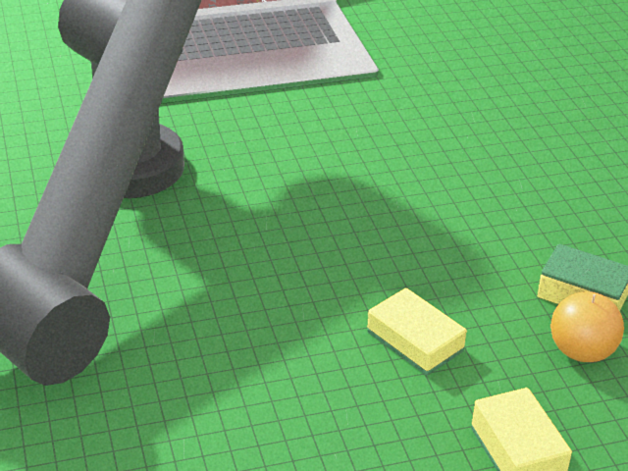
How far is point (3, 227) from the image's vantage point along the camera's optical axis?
4.889ft

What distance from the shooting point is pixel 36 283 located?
1.210 m

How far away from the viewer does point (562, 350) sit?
132.1 centimetres

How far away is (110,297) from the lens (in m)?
1.395

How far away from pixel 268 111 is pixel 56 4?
444 millimetres

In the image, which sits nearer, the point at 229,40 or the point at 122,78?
the point at 122,78

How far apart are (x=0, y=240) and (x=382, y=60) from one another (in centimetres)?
64.4

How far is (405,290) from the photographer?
1370 millimetres

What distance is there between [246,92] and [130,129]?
438mm

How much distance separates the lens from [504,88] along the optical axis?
1.775m

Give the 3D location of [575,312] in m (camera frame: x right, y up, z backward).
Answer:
(0.272, -0.080, -1.302)

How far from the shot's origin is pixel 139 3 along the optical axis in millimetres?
1388

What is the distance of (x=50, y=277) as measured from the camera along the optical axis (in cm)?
121.9

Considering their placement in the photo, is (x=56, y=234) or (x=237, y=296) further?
(x=237, y=296)

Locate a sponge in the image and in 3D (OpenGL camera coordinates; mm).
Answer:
(582, 276), at (297, -45, -1388)

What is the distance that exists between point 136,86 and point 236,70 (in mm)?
444

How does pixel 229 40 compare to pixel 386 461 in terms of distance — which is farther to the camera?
pixel 229 40

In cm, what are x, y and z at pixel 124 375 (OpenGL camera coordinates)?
(-19.7, -14.5, -130.0)
